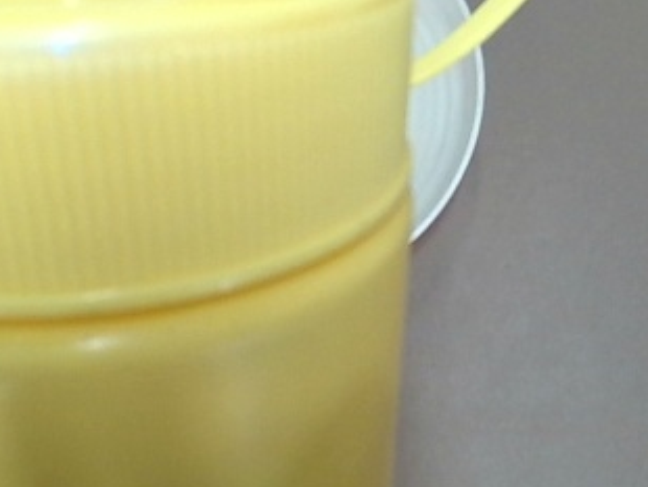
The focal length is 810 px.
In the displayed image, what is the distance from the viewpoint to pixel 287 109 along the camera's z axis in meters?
0.06

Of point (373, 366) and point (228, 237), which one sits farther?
point (373, 366)

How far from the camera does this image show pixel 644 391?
1.185 ft

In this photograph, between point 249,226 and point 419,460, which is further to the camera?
point 419,460

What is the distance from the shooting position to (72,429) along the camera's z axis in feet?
0.20

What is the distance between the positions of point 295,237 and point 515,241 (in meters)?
0.33

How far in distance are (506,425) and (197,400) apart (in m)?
0.32

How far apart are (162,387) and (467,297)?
1.067 feet

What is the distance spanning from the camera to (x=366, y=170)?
0.19m

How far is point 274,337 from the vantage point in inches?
2.63

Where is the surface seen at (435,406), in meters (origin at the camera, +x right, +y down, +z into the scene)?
(0.050, 0.074, 0.368)

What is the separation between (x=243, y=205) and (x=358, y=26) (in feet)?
0.49

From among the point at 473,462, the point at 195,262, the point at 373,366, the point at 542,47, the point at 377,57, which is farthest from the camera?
the point at 542,47

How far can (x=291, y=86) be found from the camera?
0.06 meters

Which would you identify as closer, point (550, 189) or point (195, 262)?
point (195, 262)

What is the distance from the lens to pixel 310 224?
0.216ft

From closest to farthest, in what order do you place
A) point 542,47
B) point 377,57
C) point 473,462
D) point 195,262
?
point 195,262 → point 377,57 → point 473,462 → point 542,47

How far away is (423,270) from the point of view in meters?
0.38

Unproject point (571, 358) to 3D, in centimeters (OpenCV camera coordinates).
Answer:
(10.9, 5.1, 36.7)

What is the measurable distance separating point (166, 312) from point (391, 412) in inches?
9.05

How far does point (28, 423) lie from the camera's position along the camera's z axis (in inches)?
2.39

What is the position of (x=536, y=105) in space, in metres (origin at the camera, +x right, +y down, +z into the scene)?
(0.099, -0.064, 0.390)
